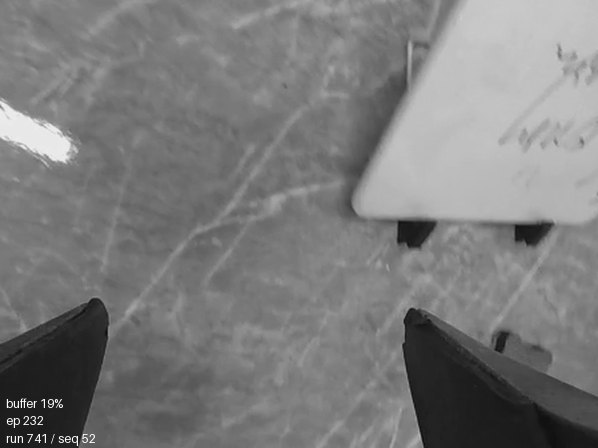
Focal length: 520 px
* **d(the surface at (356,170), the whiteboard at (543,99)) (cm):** 14.6
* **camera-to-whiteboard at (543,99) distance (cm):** 39.2
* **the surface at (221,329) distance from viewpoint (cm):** 38.0
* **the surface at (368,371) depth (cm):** 44.5
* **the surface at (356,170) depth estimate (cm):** 43.5
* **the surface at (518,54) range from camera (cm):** 35.3
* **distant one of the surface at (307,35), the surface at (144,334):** surface at (307,35)
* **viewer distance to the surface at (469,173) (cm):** 42.2
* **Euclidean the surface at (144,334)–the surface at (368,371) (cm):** 19.7
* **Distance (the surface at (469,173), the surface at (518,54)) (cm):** 10.0
